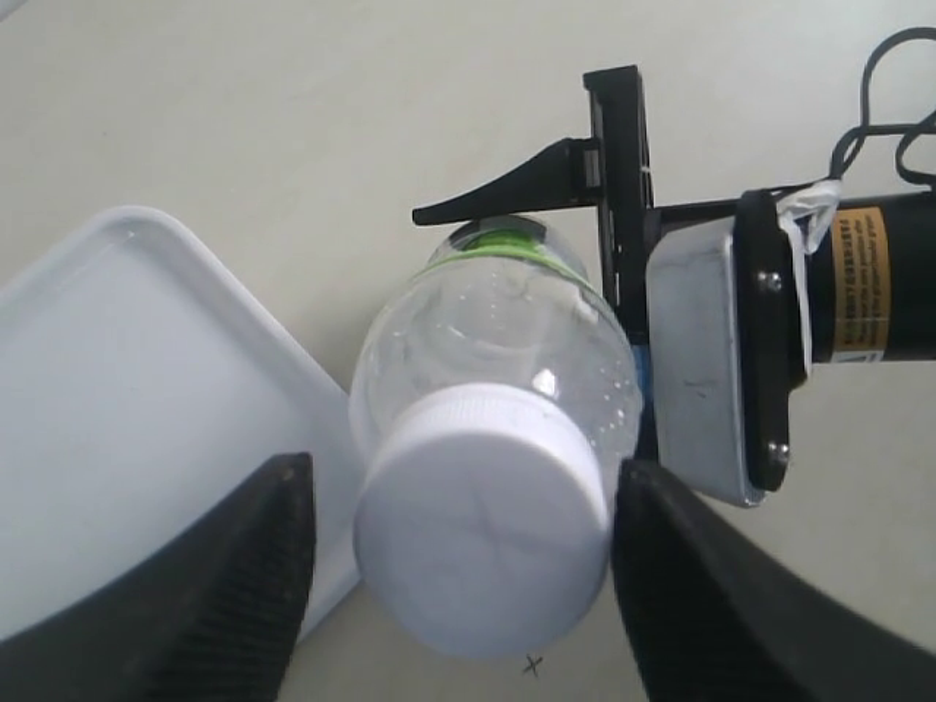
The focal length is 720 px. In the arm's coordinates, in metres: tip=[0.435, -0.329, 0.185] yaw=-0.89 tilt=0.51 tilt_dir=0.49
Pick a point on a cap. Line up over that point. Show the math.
Cap: pixel (484, 534)
Where the gripper would land: (475, 510)
Offset right in the image ≈ -0.001 m
Offset up in the image ≈ -0.001 m
Image right, in the arm's axes = (cos(yaw), sin(yaw)) = (cos(-0.89), sin(-0.89)) = (0.629, -0.777)
Image up, in the arm's axes = (-sin(yaw), cos(yaw)) = (0.777, 0.629)
Move = offset right × image right + offset up × image up = -0.001 × (0.629, -0.777) + (-0.001) × (0.777, 0.629) = (-0.001, 0.000) m
Goal = tip + move = (0.435, -0.329) + (-0.001, 0.000) = (0.434, -0.329) m
Length of the move = √((-0.001)² + 0.000²) = 0.001 m
Lined up to begin with (within 0.02 m)? 0.001 < 0.02, so yes
